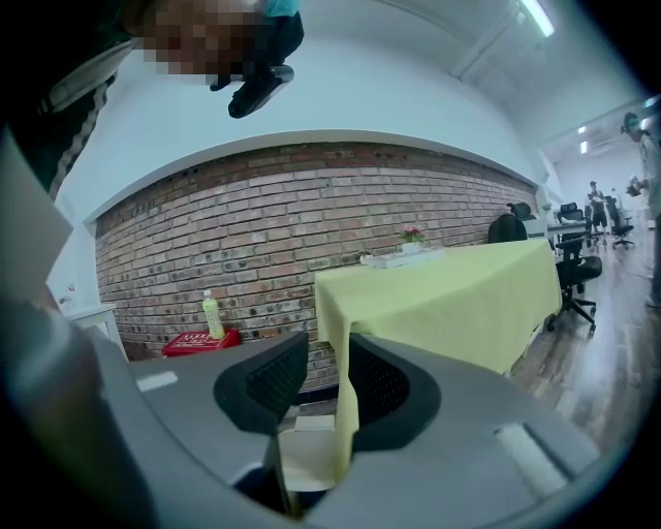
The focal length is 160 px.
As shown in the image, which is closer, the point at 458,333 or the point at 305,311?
the point at 458,333

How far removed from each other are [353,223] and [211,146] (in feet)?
2.71

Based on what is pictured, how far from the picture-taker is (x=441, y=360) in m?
0.06

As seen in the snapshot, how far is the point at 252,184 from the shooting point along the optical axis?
71.0 centimetres

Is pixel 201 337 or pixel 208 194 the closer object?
pixel 201 337

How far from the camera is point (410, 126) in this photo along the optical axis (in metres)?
0.71

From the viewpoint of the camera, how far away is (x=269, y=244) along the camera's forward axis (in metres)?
0.72

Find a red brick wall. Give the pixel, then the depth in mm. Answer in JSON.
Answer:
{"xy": [310, 227], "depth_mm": 751}

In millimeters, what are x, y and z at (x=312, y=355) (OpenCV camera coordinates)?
(-99, 509, 734)

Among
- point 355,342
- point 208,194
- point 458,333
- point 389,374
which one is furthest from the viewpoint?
point 208,194

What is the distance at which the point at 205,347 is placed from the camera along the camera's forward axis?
0.49 meters

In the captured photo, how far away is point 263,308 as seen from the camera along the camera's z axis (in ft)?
2.30

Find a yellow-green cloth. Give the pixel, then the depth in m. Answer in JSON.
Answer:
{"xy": [454, 301], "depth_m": 0.164}

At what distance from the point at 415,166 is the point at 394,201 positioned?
344 mm

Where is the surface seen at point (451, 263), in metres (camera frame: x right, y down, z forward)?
(0.297, 0.013, 0.328)

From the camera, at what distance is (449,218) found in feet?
2.94

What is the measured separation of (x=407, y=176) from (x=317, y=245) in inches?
28.05

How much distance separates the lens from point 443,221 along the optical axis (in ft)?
2.90

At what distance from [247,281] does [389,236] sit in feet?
2.53
